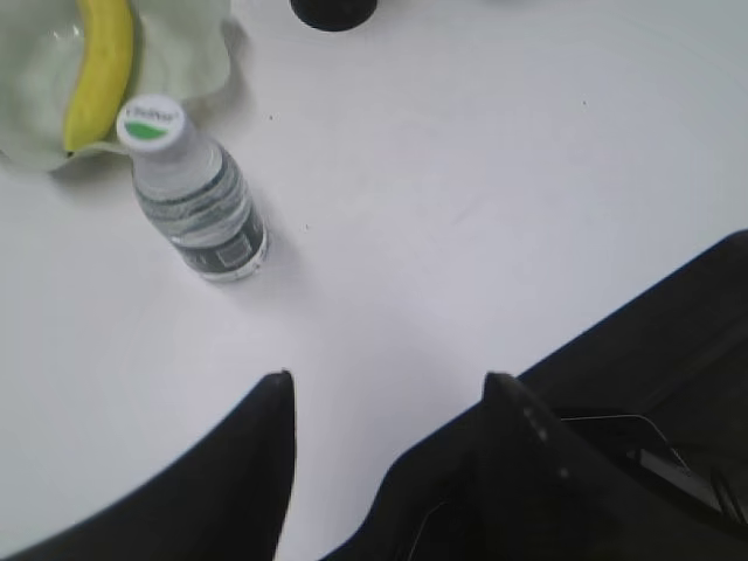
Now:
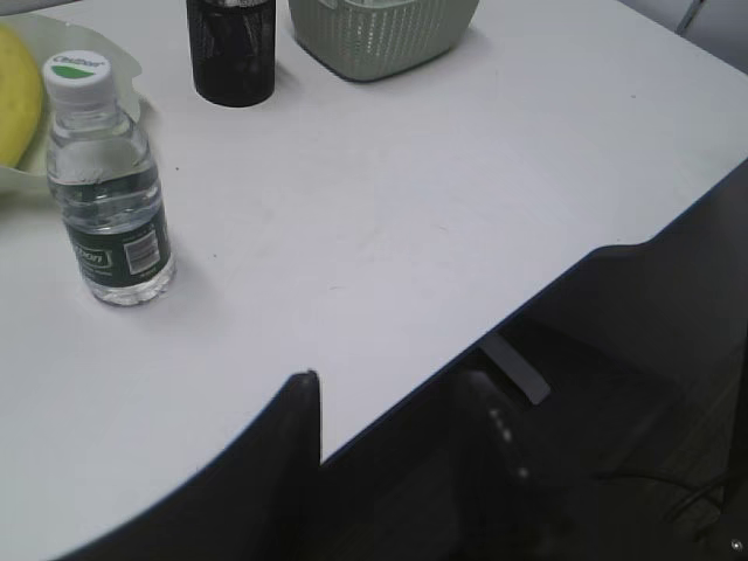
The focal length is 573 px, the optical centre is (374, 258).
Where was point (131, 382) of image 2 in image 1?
[230, 363]
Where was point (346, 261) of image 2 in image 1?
[438, 238]
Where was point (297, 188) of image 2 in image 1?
[393, 143]
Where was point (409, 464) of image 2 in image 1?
hidden
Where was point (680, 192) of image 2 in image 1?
out of view
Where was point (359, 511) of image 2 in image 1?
hidden
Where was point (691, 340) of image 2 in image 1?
out of view
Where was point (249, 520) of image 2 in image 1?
on the gripper
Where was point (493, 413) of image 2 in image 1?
on the gripper
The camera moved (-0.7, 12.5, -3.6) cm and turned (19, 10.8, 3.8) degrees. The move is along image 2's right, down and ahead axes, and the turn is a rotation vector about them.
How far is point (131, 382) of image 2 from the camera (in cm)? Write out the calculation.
Same point in image 1: (230, 363)
Lens distortion: small
Corrected for the turn = (230, 363) rotated by (-19, -10.8, -3.8) degrees = (94, 615)
Parallax in y = 615 - 382 = 233 px
Pixels from centre = 615 - 258 = 357 px
Depth = (focal length * move down - pixels from centre * move ahead) / parallax = (573 * 12.5 - 357 * (-3.6)) / 233 = (7162.5 - (-1285.2)) / 233 = 8447.7 / 233 = 36.3 cm
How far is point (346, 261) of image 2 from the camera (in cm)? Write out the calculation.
Same point in image 1: (438, 238)
Lens distortion: small
Corrected for the turn = (438, 238) rotated by (-19, -10.8, -3.8) degrees = (334, 433)
Parallax in y = 433 - 261 = 172 px
Pixels from centre = 433 - 258 = 175 px
Depth = (focal length * move down - pixels from centre * move ahead) / parallax = (573 * 12.5 - 175 * (-3.6)) / 172 = (7162.5 - (-630)) / 172 = 7792.5 / 172 = 45.3 cm
